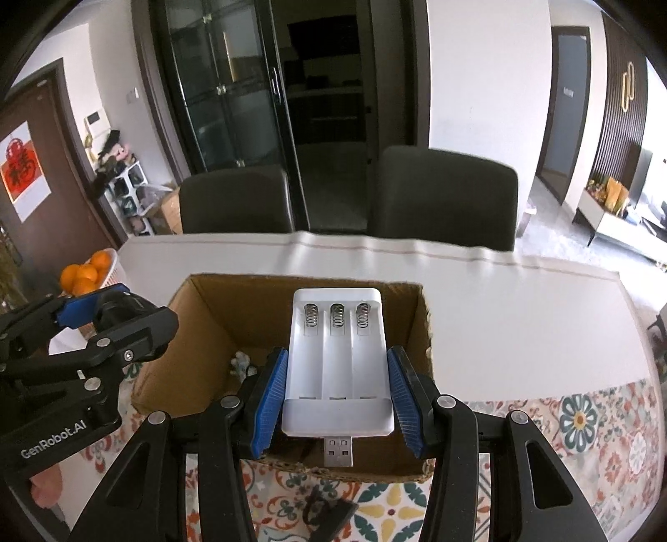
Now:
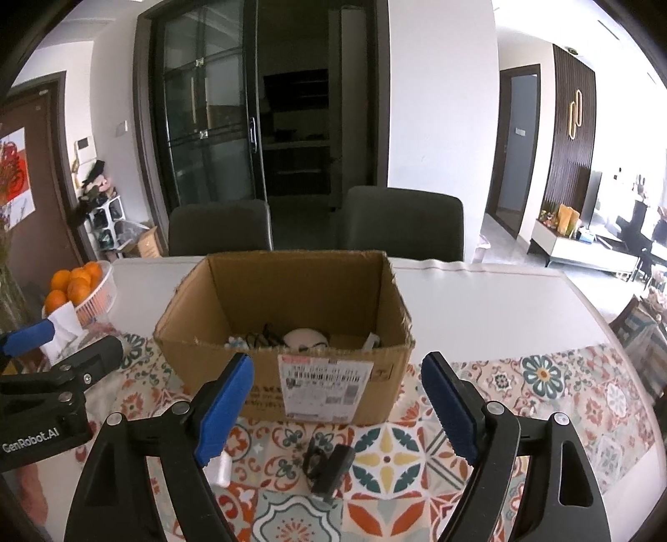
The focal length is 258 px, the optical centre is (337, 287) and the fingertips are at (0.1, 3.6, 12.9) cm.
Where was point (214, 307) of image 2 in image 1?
[210, 328]
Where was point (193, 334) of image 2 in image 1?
[178, 382]
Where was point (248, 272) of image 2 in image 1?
[242, 293]
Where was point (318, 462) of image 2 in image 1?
[321, 509]
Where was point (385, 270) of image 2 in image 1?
[419, 308]
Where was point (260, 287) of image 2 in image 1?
[261, 310]
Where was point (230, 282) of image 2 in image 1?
[225, 301]
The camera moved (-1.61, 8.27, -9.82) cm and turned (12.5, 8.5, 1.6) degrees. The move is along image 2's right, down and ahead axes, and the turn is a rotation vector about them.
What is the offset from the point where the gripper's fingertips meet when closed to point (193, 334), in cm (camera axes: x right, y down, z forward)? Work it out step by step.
In image 1: (178, 382)
Lens distortion: too large to triangulate
Estimated depth ≈ 27.3 cm
Right of the camera ≈ -17.4 cm
Down from the camera ≈ 5.7 cm
From the fingertips = (right, down, depth) - fingertips = (-17.4, 5.7, 27.3) - (0.1, 3.6, 12.9) = (-17.5, 2.1, 14.4) cm
Between the fingers? no
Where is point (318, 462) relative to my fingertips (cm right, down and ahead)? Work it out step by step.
In image 1: (321, 509)
Lens distortion: too large to triangulate
Estimated depth ≈ 24.0 cm
Right of the camera ≈ -2.1 cm
Down from the camera ≈ 19.6 cm
From the fingertips = (right, down, depth) - fingertips = (-2.1, 19.6, 24.0) - (0.1, 3.6, 12.9) = (-2.2, 16.0, 11.1) cm
Between the fingers? no
